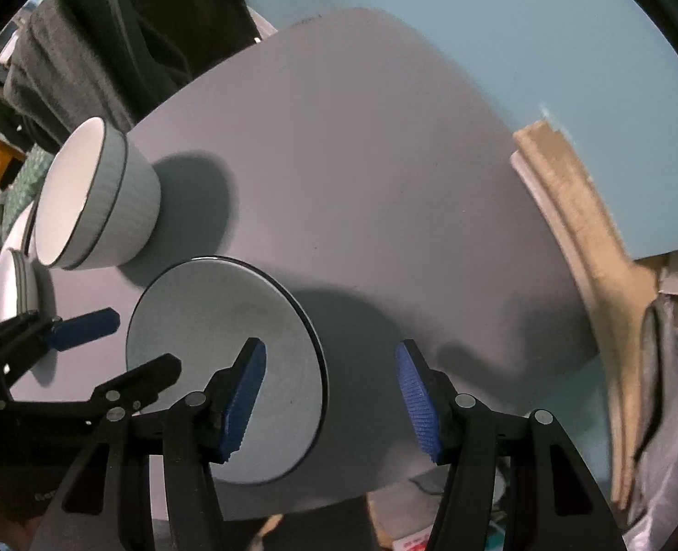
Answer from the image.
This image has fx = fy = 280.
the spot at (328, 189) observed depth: 18 centimeters
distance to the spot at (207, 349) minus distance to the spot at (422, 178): -3 centimeters
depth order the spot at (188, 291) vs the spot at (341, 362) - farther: The spot at (341, 362)
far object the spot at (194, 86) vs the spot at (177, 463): The spot at (194, 86)
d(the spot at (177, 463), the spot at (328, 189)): 17 centimeters
